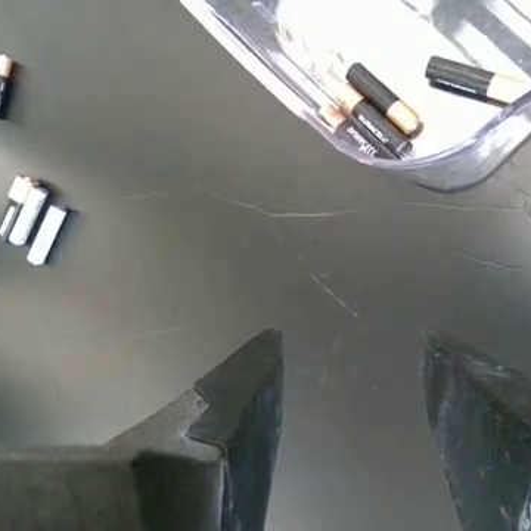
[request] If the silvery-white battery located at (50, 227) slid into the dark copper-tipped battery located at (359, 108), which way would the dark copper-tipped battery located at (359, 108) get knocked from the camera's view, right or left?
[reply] right
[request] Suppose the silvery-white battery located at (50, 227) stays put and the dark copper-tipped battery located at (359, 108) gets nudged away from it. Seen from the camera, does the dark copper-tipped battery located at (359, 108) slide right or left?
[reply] right
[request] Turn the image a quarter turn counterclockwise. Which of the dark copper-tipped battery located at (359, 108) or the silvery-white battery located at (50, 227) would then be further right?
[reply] the silvery-white battery
